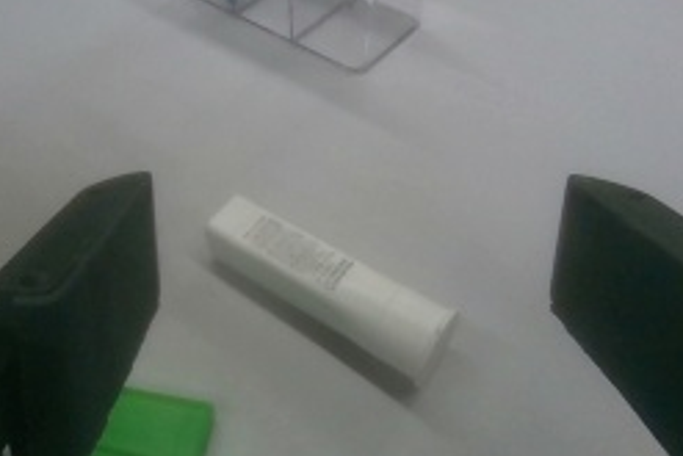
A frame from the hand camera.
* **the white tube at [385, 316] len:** 88 mm
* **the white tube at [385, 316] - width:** 23 mm
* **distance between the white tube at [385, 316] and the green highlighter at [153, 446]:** 78 mm
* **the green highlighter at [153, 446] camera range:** 173 mm
